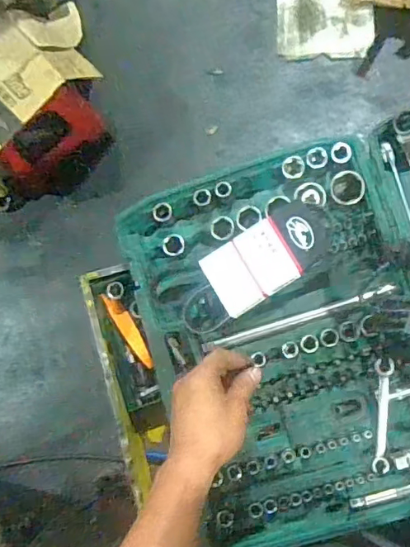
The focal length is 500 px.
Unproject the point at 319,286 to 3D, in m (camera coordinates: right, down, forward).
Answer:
(0.143, 0.018, 0.612)

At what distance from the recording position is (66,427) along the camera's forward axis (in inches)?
64.53

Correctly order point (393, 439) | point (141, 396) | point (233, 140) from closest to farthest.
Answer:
point (393, 439) → point (141, 396) → point (233, 140)

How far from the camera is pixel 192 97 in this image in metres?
1.676

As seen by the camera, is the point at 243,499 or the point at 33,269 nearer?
the point at 243,499

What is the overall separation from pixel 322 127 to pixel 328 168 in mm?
926

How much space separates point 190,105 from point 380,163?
114.0cm

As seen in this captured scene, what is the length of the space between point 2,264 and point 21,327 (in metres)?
0.199

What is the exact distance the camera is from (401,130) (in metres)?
0.632

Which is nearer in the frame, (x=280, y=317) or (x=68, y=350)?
(x=280, y=317)

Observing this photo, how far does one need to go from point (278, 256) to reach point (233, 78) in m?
1.177

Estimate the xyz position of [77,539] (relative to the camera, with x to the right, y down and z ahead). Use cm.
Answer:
(-34.3, 71.7, 128.6)

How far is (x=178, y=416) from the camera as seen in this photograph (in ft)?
1.582

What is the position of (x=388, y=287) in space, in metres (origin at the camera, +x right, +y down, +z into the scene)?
(0.217, 0.019, 0.574)

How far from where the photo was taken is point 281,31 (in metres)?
1.591

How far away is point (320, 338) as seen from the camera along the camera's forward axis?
0.591 metres

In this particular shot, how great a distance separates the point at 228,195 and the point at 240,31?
4.026 feet

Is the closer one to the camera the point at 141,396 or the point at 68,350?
the point at 141,396

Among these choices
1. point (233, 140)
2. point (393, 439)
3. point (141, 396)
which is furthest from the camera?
point (233, 140)

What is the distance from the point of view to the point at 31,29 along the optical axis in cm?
143.3

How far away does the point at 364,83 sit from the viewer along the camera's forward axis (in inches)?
59.38

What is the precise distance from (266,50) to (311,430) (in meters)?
1.348

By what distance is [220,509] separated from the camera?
1.847 feet
